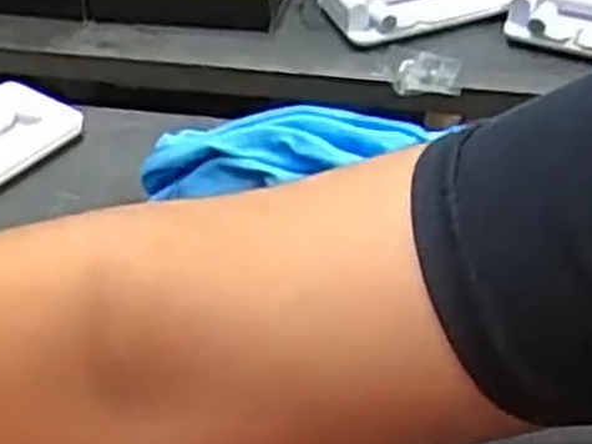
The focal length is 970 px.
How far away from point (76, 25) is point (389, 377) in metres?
0.41

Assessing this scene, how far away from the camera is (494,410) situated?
24.4 centimetres

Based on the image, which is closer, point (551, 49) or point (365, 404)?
point (365, 404)

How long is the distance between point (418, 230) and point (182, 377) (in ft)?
0.23

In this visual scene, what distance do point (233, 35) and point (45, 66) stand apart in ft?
0.38

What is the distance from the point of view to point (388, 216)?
0.807ft

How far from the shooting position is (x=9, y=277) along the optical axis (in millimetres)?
253

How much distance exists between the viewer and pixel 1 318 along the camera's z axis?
0.25m

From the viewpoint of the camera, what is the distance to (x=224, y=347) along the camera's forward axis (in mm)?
248

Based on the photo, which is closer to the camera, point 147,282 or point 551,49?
point 147,282

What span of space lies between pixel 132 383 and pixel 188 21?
0.37 m

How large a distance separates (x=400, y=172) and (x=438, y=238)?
1.12 inches

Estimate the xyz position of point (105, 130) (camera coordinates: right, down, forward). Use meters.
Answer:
(-0.101, -0.048, 0.510)

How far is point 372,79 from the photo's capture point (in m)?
0.53

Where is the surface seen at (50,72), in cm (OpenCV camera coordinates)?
(-14.8, -9.0, 58.3)

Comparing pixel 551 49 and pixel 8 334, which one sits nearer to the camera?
pixel 8 334

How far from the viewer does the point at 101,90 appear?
1.918 ft

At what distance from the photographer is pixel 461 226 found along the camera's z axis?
0.787 feet

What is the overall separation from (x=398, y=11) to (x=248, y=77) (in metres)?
0.09

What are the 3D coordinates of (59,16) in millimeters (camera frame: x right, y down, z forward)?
(-149, -128, 606)

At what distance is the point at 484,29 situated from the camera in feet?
1.84
